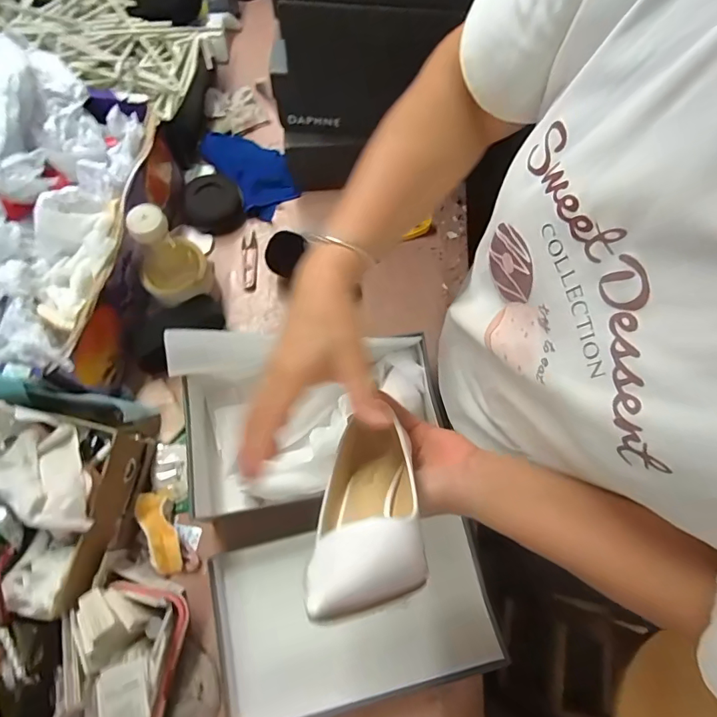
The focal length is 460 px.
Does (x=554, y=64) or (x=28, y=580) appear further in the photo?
(x=28, y=580)

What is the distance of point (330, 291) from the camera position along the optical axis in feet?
1.118

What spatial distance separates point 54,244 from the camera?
0.541 metres

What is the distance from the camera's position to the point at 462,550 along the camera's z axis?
1.930 ft

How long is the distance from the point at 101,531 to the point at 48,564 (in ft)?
0.178

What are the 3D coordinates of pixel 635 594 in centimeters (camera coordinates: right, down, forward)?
(18.4, 15.7, 30.7)

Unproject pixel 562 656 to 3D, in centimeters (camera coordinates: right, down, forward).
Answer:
(46.7, 68.2, 105.8)

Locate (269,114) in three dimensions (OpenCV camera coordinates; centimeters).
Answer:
(-15.4, -42.2, 79.8)

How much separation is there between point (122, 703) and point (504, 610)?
0.994 m

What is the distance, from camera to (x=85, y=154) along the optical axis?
1.882 ft

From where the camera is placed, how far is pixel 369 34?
1.744 ft

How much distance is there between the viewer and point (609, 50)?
0.221 metres

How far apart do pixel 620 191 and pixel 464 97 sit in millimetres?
207

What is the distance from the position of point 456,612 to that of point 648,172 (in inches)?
20.29

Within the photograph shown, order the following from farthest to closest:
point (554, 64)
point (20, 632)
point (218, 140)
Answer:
1. point (218, 140)
2. point (20, 632)
3. point (554, 64)

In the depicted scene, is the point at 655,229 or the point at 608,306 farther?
the point at 608,306

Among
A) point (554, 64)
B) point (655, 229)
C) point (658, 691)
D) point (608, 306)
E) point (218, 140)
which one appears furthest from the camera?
point (218, 140)

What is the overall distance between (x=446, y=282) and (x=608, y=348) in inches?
18.34

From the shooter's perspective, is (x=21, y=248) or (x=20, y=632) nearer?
(x=20, y=632)

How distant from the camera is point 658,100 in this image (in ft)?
0.663

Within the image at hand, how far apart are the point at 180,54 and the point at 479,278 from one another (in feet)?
2.096

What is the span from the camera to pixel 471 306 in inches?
14.94

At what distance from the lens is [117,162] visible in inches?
23.49
